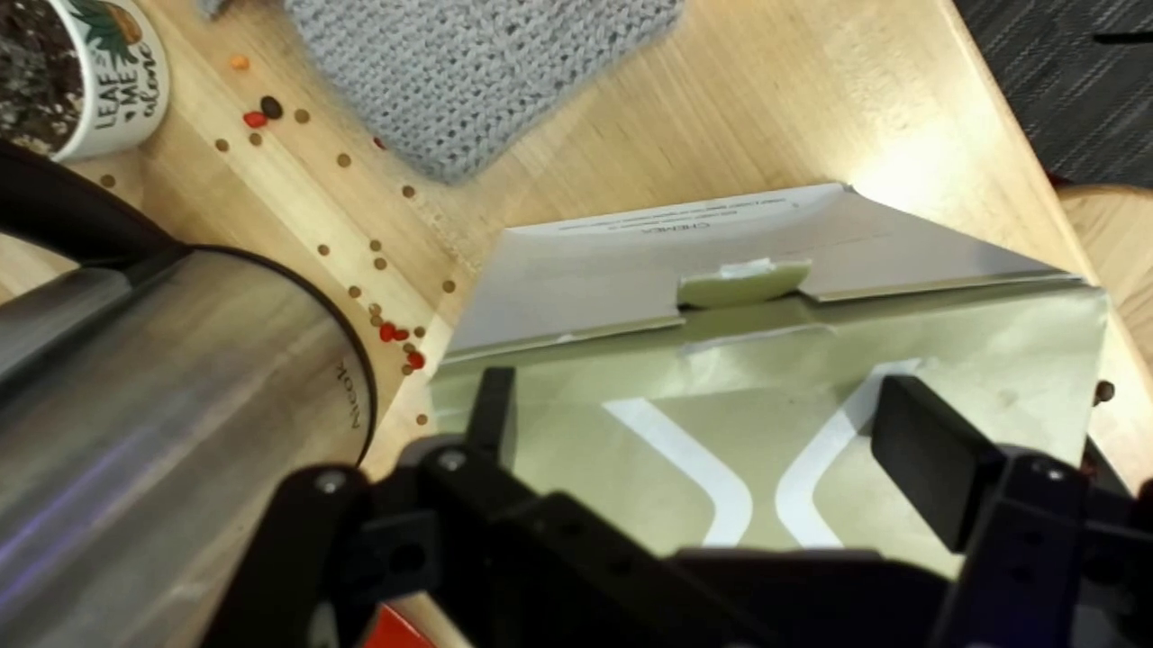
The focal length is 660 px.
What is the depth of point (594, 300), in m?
0.188
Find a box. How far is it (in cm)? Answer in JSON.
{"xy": [703, 325], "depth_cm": 16.1}
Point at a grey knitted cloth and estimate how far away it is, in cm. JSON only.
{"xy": [450, 70], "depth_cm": 25.5}
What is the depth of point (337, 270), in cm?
31.9
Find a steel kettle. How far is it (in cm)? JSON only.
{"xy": [186, 374], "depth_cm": 24.9}
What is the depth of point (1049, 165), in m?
1.332
